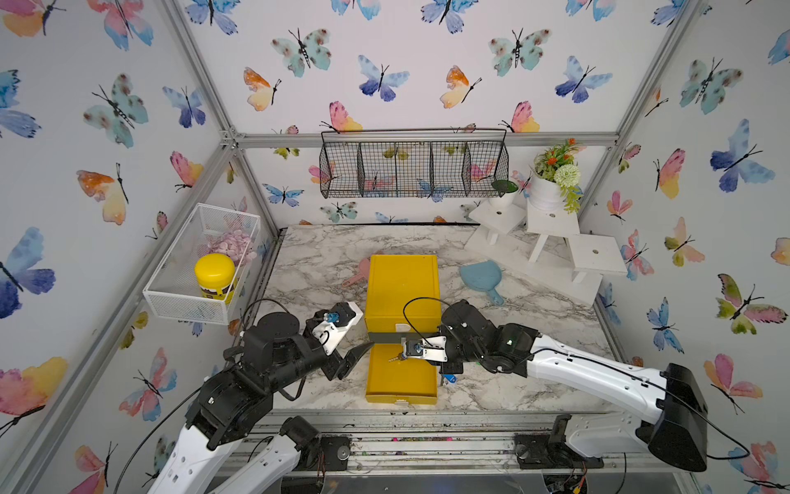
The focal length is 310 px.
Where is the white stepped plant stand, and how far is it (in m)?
(592, 256), 0.951 m
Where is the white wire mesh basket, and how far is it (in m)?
(201, 278), 0.643 m
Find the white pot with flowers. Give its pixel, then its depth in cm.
(554, 184), 86.7 cm
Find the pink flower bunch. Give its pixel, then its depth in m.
(237, 244), 0.704 m
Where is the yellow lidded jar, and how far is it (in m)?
(214, 273), 0.644 m
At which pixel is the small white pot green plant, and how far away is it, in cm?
(505, 191), 102.8 cm
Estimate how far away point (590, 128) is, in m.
0.958
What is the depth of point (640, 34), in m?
0.775
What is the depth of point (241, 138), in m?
0.938
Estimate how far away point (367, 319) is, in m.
0.752
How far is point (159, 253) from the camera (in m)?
0.642
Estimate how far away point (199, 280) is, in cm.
64.7
